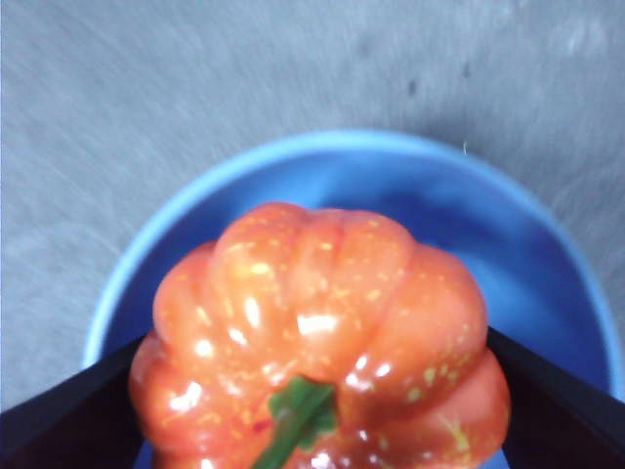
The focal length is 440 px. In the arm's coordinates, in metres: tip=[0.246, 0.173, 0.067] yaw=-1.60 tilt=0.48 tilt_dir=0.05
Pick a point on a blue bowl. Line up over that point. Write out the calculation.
Blue bowl: at (459, 205)
Where the gripper would land: (323, 339)
Offset right in the picture ≈ 0.041 m
Offset up in the picture ≈ 0.040 m
Picture right, in the arm's axes = (cos(yaw), sin(yaw)) = (cos(-1.60), sin(-1.60)) = (-0.029, -1.000)
Picture up, in the arm's axes = (-sin(yaw), cos(yaw)) = (1.000, -0.029)
Move = offset right * picture right + offset up * picture up = 0.041 * (-0.029, -1.000) + 0.040 * (1.000, -0.029) = (0.039, -0.042) m
New position = tip + move = (0.246, 0.173) + (0.039, -0.042) = (0.285, 0.131) m
Distance to move = sqrt(0.039^2 + (-0.042)^2) = 0.057 m
Lined up already (within 0.02 m)? 0.057 >= 0.02, so no
